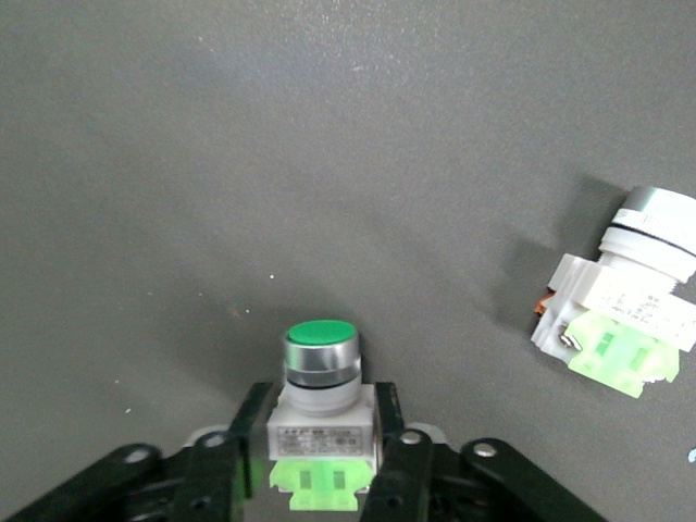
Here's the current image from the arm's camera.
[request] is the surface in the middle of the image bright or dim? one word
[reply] dim
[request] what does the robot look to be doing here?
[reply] It's gripping or about to pick up a push-button switch from a grey surface.
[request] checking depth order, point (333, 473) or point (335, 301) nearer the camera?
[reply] point (333, 473)
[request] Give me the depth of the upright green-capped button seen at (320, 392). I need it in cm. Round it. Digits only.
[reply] 14
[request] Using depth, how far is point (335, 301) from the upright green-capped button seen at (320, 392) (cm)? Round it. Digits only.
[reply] 4
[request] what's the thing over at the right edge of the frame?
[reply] a push-button switch lying tilted
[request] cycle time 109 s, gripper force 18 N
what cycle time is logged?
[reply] 109 s
